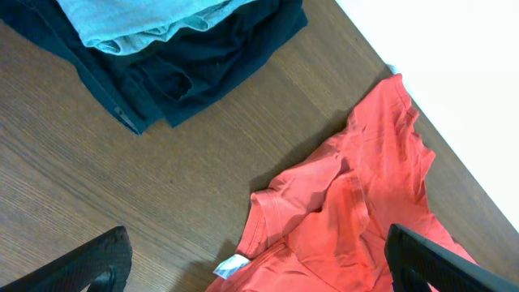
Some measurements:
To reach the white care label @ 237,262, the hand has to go left.
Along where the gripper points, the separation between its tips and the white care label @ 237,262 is 15.4cm.
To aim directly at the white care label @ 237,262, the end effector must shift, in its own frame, down.
